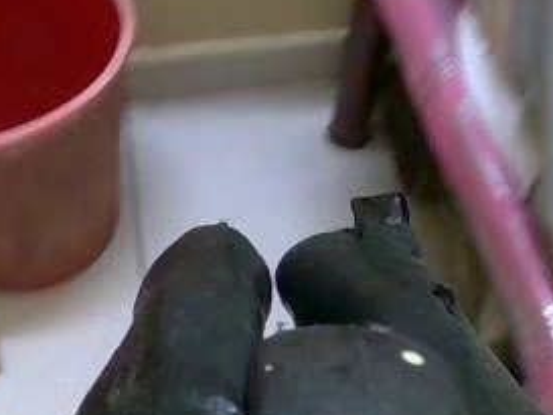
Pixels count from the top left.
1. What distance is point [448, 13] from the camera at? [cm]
roughly 62.4 cm
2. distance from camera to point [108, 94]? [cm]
roughly 71.1 cm
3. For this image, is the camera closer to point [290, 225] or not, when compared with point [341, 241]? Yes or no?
no
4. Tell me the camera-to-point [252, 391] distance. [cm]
roughly 6.4 cm
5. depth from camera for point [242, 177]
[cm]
roughly 93.1 cm
